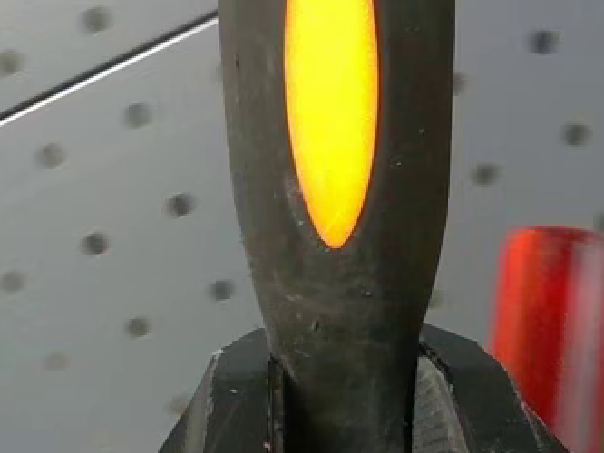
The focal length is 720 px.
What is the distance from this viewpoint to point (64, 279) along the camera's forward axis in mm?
199

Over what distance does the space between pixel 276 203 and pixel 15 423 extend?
162 mm

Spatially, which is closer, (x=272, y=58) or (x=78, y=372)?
(x=272, y=58)

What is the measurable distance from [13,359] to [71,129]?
0.068 metres

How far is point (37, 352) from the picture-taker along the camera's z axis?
0.201 metres

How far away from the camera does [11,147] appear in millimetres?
193

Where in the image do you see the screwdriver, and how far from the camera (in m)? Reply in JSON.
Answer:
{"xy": [340, 120], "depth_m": 0.073}

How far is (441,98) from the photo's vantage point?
0.244 ft

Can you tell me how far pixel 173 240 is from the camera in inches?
7.83

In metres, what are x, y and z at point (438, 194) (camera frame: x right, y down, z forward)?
(0.014, -0.003, 0.077)

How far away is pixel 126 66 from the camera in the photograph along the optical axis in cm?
19.2

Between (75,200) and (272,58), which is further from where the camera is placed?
(75,200)

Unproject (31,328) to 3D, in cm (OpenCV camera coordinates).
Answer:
(-7.8, 2.9, 20.0)

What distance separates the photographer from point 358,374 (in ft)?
0.262

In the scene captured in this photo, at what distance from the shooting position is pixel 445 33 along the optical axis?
7.4 centimetres

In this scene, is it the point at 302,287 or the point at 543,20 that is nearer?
the point at 302,287

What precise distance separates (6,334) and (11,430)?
30 millimetres

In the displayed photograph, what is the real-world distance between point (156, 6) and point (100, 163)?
0.044m
